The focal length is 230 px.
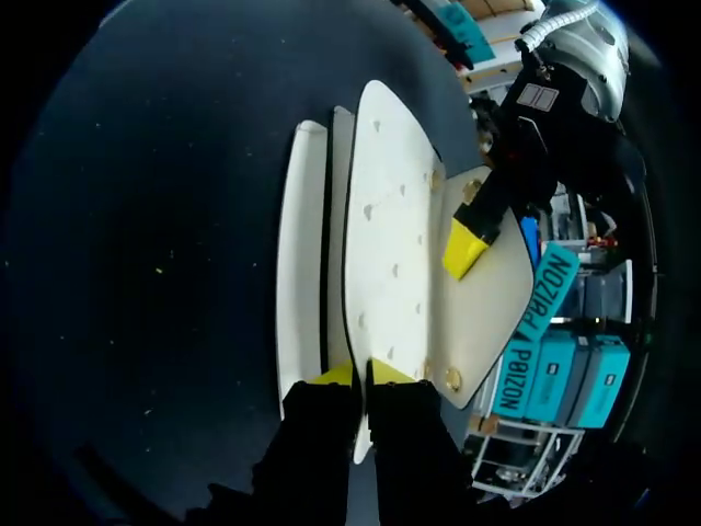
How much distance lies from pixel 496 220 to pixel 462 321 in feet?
0.256

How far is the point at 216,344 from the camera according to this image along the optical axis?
0.320 ft

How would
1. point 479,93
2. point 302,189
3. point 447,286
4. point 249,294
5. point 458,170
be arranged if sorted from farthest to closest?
point 479,93 → point 458,170 → point 447,286 → point 302,189 → point 249,294

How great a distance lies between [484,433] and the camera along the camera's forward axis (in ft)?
2.521

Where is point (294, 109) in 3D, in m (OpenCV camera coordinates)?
(-0.048, -0.112, 0.126)

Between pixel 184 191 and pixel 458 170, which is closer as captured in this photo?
pixel 184 191

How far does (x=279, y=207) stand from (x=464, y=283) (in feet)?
0.458

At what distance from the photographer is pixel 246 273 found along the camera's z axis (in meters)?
0.112

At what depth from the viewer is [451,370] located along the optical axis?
0.531 feet

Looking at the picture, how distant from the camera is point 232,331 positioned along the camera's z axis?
10.5 cm

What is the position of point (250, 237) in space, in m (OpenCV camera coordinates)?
(-0.060, -0.019, 0.113)

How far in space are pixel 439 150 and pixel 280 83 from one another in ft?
0.795

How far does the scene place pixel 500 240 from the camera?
141mm

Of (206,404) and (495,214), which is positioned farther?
(495,214)

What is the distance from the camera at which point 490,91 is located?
2.161 meters

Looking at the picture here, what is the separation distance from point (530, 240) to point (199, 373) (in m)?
0.926

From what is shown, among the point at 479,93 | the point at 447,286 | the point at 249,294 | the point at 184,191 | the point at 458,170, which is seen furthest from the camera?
the point at 479,93

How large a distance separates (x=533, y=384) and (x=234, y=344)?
101.8 centimetres

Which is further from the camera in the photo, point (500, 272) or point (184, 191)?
point (500, 272)

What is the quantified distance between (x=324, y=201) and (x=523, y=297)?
14.0 centimetres

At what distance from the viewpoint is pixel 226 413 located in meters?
0.096

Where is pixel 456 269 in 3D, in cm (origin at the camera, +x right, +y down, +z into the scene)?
(7.0, -0.2, 16.5)

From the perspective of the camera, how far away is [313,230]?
138 mm
